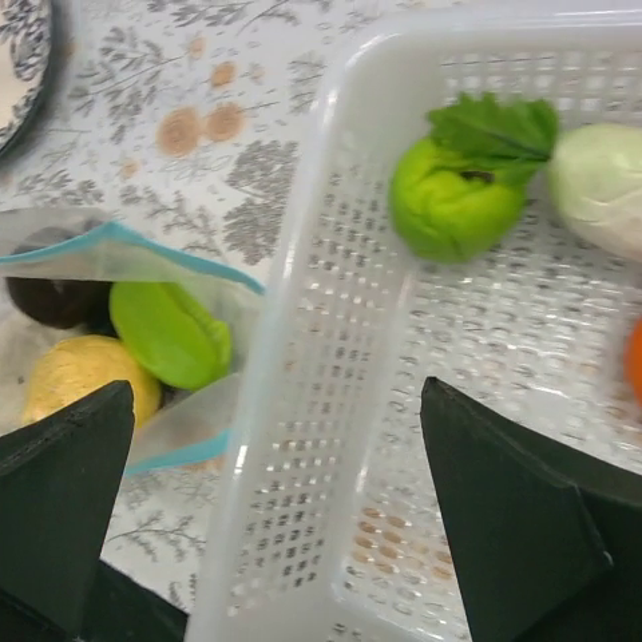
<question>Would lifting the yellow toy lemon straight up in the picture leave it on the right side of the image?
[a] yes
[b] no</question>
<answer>b</answer>
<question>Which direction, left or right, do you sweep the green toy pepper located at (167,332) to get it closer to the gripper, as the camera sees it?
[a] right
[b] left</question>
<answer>a</answer>
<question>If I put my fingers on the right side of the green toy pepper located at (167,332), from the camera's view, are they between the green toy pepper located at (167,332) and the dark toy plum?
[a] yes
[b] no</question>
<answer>b</answer>
